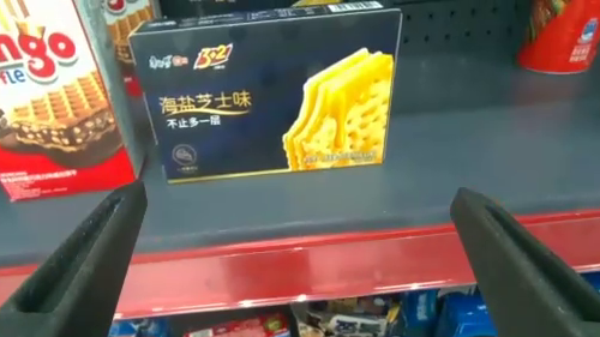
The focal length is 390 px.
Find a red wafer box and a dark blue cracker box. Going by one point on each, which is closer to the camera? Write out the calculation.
Red wafer box: at (16, 84), depth ≈ 22.4 cm
Dark blue cracker box: at (268, 96), depth ≈ 25.2 cm
Compare the depths: 22.4 < 25.2
Answer: red wafer box
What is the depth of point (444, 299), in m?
0.54
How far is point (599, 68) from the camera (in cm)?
39.4
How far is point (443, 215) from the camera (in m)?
0.24
